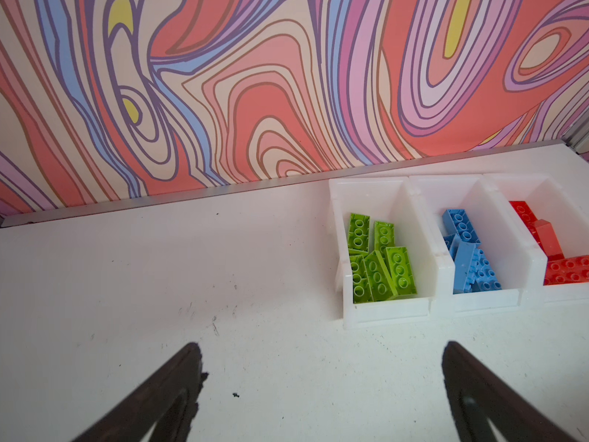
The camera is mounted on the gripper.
What's the straight-line gap from fingertip to the red lego at (x=575, y=269)? Round it.

17 inches

How far away along the pointing direction is the green brick at (x=397, y=253) from the gripper fingertips? Round it.

9 inches

How should I move, left or right, to get my gripper in line with the blue brick at (x=455, y=218)?

right

Left or right: which way must the jaws travel to line up with the green brick at (x=397, y=253)?

right

In this picture, how far from the camera is the blue brick at (x=455, y=218)? Round it.

16 inches

